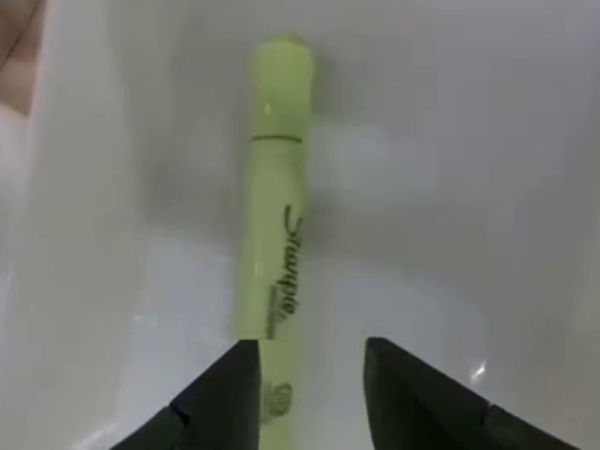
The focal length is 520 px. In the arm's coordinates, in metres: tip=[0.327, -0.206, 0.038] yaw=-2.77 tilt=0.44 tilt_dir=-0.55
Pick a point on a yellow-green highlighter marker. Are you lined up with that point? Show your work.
Yellow-green highlighter marker: at (275, 252)
Where the gripper would land: (344, 333)
Error right in the image ~ -0.016 m
Error up in the image ~ 0.023 m
Image right, in the arm's axes = (cos(yaw), sin(yaw)) = (cos(-2.77), sin(-2.77)) = (-0.932, -0.363)
Image up, in the arm's axes = (-sin(yaw), cos(yaw)) = (0.363, -0.932)
Move = error right * image right + error up * image up = -0.016 * (-0.932, -0.363) + 0.023 * (0.363, -0.932) = (0.023, -0.016) m
New position = tip + move = (0.327, -0.206) + (0.023, -0.016) = (0.350, -0.222) m
Distance to move = sqrt(0.023**2 + (-0.016)**2) = 0.028 m
Lined up (within 0.02 m)? 0.028 >= 0.02, so no
